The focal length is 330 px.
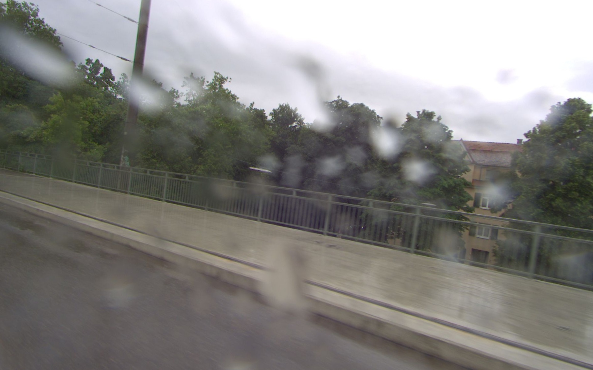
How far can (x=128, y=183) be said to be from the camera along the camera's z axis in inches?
568

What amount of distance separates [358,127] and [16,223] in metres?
35.7

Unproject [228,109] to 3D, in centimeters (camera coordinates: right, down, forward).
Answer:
(-761, -822, 3719)

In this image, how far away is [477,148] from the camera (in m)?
42.0

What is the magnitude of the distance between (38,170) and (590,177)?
35663mm

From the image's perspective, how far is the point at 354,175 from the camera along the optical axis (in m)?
36.4

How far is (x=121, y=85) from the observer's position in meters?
32.1

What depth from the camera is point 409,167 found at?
89.8 ft

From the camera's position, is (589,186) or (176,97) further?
(176,97)

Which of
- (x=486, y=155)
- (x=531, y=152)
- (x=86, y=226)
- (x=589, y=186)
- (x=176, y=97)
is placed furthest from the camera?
(x=486, y=155)

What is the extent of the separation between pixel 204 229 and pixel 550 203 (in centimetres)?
2927

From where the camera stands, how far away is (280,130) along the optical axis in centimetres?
4546

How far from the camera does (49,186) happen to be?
1825 cm

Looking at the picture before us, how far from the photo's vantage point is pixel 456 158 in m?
27.9

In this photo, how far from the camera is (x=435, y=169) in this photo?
27164 millimetres

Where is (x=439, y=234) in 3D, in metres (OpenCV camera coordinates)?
(12.04, 3.99, 27.16)

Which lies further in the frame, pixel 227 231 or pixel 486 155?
pixel 486 155

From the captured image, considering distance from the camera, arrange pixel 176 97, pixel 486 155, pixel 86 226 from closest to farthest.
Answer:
1. pixel 86 226
2. pixel 176 97
3. pixel 486 155

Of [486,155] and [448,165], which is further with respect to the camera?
[486,155]

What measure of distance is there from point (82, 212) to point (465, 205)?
3077 cm

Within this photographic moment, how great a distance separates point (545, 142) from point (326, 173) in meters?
20.3

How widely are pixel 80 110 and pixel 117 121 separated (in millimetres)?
2770

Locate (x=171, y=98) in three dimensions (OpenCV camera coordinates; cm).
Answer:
(-1322, -878, 3493)
